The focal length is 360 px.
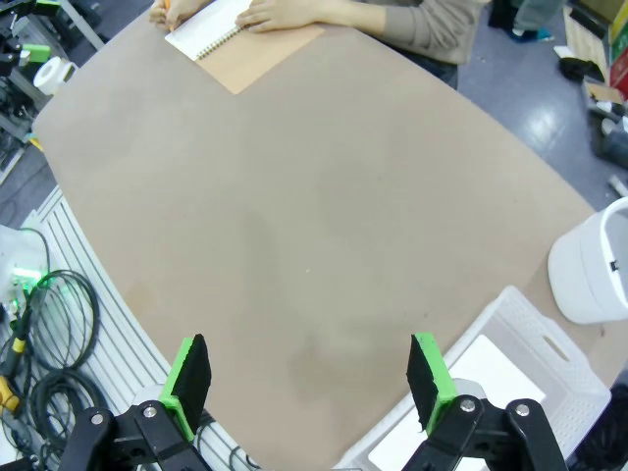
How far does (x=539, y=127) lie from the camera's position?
4.613 ft

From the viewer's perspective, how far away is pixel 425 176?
18.63 inches

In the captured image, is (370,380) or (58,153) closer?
(370,380)

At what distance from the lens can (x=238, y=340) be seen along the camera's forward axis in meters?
0.448

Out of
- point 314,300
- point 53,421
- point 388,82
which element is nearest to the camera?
point 314,300

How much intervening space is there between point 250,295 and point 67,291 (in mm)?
509

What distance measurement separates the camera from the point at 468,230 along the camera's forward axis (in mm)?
446

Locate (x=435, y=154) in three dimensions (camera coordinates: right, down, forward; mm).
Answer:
(173, -128, 480)

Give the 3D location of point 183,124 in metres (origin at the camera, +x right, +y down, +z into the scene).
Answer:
(-0.220, -0.202, 0.551)

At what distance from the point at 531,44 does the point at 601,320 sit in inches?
76.32

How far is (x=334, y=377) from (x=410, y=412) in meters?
0.106

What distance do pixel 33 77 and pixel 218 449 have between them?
240.8 centimetres

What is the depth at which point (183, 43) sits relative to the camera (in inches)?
23.94

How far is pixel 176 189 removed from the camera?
51.9 centimetres

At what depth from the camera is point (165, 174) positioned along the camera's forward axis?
52.9cm

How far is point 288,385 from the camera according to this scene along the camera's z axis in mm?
425

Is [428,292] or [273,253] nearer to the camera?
[428,292]

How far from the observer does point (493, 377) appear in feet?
1.280

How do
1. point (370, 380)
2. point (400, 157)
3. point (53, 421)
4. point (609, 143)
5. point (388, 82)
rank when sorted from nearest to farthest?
point (370, 380) → point (400, 157) → point (388, 82) → point (53, 421) → point (609, 143)

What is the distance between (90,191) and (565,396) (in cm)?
81.7

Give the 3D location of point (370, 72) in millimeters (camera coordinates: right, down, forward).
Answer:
(91, -281, 532)

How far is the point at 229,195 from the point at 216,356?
0.227 m

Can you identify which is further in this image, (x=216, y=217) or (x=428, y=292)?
(x=216, y=217)
